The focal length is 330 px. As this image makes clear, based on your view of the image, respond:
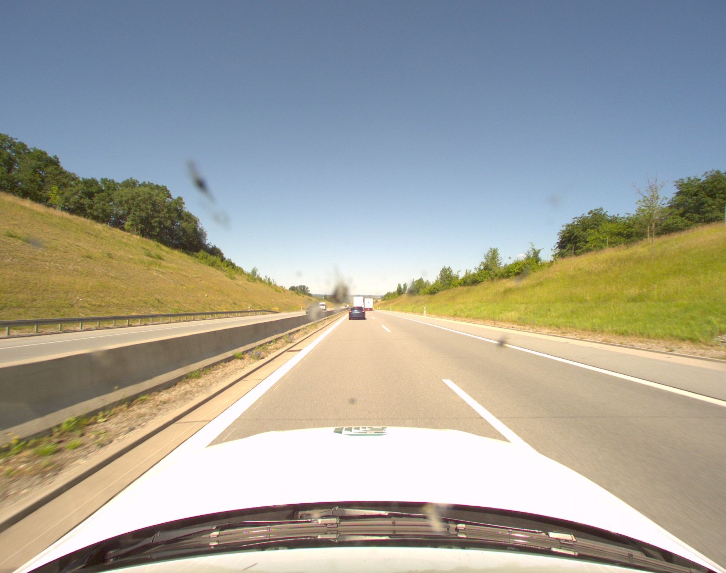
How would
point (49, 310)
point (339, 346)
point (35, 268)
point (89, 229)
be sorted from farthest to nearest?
1. point (89, 229)
2. point (35, 268)
3. point (49, 310)
4. point (339, 346)

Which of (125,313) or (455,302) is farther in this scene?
(455,302)

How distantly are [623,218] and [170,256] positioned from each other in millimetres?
83134

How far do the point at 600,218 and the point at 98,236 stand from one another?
82900mm

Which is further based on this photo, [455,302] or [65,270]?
[455,302]

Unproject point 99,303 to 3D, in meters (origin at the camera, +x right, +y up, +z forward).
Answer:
(-21.20, -1.41, 25.68)

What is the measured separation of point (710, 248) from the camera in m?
17.7

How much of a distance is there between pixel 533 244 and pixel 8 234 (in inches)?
2170

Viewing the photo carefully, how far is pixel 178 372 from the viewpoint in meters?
6.10

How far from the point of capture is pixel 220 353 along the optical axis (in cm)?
812

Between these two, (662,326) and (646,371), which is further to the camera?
(662,326)

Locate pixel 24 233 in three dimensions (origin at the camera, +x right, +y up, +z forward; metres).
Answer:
(-36.09, 5.53, 34.20)

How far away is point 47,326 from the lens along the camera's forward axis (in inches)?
723

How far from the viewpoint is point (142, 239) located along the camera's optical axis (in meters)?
74.3

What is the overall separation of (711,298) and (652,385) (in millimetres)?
10984

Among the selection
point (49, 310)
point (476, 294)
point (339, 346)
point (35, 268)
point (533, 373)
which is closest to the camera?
point (533, 373)

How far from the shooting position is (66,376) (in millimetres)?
3907

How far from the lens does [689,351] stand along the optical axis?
995cm

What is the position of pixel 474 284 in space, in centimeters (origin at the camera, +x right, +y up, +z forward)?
(1855, 19, 5474)

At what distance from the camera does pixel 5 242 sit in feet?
94.0

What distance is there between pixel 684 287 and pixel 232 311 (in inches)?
1895

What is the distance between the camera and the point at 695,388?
5.73 metres

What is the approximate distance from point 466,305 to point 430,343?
26.0 m
